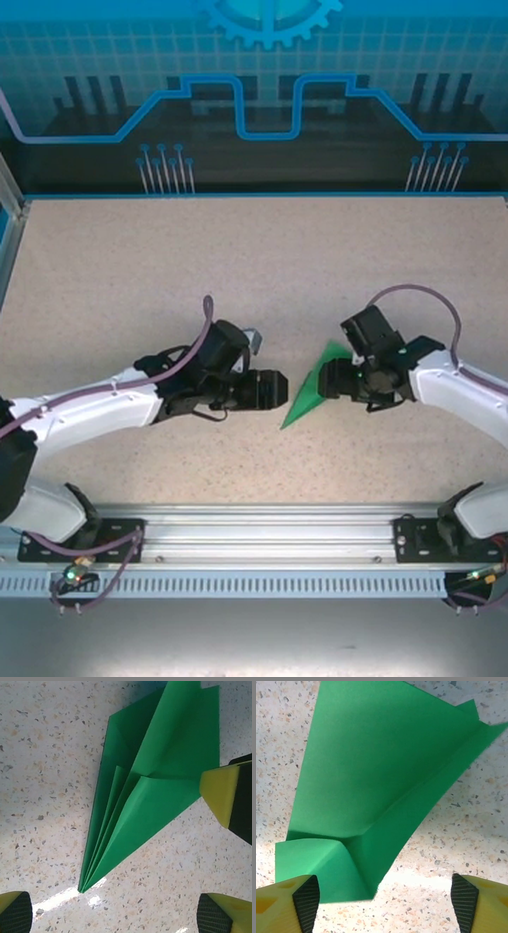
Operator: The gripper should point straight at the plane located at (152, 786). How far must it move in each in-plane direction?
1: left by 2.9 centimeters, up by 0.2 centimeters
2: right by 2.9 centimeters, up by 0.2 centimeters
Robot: 2: right by 2.9 centimeters, up by 0.2 centimeters
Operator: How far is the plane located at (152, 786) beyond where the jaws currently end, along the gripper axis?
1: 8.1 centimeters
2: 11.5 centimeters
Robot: 2: 11.5 centimeters
